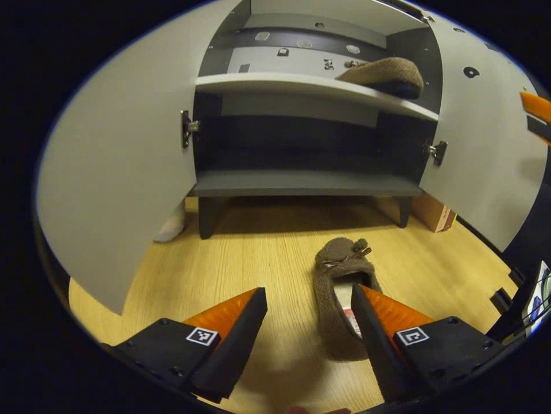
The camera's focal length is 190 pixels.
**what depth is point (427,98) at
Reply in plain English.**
That's 23.3 centimeters.

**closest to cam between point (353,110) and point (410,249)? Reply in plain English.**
It's point (410,249).

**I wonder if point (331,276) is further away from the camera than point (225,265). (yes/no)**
No.

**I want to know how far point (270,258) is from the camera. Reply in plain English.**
Point (270,258) sits about 30.2 centimeters away.

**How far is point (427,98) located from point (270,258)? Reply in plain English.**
approx 51.5 centimeters

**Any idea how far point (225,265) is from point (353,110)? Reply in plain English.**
Close to 56.7 centimeters.

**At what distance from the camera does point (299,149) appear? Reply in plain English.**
50.4 centimeters from the camera.

